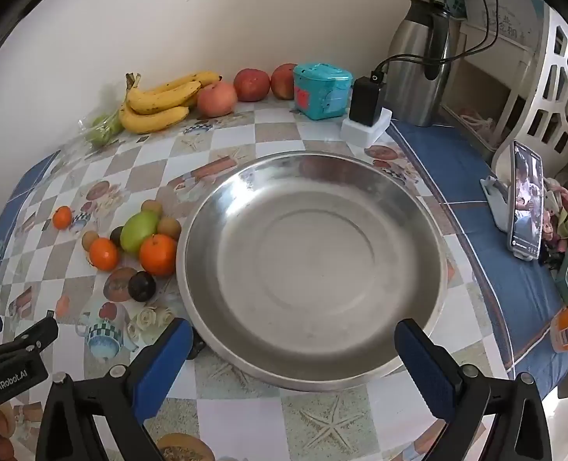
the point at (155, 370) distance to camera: 2.5 inches.
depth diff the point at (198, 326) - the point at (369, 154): -6.5 inches.
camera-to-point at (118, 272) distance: 8.4 inches.
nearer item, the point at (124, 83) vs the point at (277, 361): The point at (277, 361).
